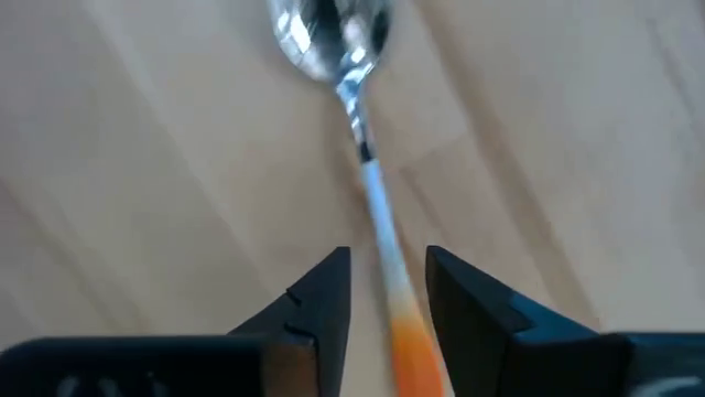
Checking: how far is the spot at pixel (597, 49) from my camera right now in m?
=> 0.096 meters
Can you estimate how far the spot at pixel (443, 72) is from the spot at pixel (476, 309) in m?
=> 0.064 meters
whether the spot at pixel (511, 236) is farther from the viewer than the spot at pixel (476, 309)
=> yes
How far away from the viewer does the spot at pixel (559, 251) sit in m?
=> 0.109 meters
camera to the spot at pixel (478, 55) distance pls
(Unit: m)
=> 0.098 meters
